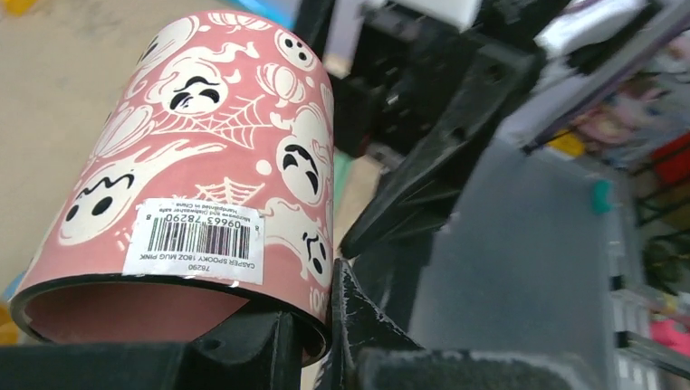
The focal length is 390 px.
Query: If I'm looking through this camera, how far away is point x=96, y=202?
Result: 92 mm
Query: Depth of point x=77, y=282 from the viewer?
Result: 81 mm
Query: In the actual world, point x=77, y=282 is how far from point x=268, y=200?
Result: 45 mm
